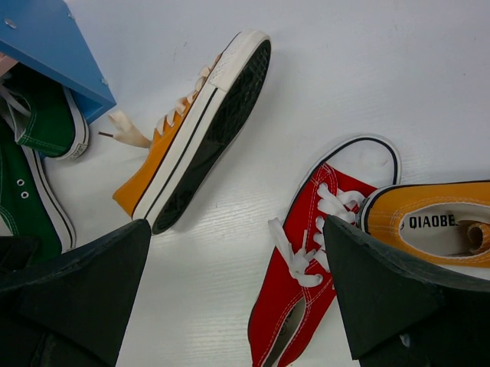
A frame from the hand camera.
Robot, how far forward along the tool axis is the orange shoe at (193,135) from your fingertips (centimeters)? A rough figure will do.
14 cm or so.

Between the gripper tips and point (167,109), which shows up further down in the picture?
The gripper tips are further down in the picture.

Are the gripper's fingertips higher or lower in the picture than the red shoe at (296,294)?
In the picture, the gripper's fingertips appear higher than the red shoe at (296,294).

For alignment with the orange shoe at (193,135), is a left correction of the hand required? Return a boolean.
true

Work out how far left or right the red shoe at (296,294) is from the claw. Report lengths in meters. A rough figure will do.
0.05 m to the right, roughly.

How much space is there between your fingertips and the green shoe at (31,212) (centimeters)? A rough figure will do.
It's 35 cm.

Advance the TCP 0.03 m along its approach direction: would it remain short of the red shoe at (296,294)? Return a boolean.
false

